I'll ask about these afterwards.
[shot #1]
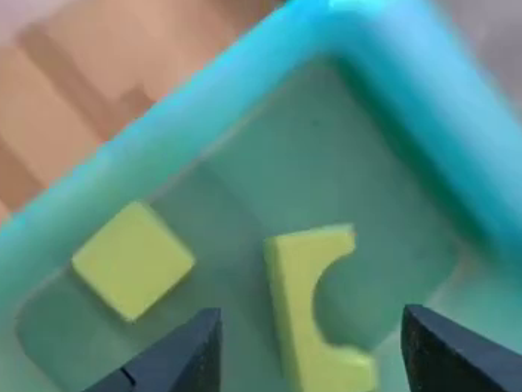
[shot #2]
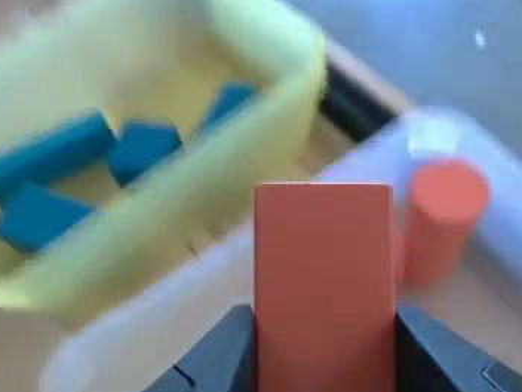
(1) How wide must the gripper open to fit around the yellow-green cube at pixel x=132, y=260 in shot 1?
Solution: 32 millimeters
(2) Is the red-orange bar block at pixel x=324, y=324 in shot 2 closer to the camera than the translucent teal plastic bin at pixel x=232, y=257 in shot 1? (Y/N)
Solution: Y
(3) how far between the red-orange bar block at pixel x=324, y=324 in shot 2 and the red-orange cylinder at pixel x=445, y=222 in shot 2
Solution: 104 millimeters
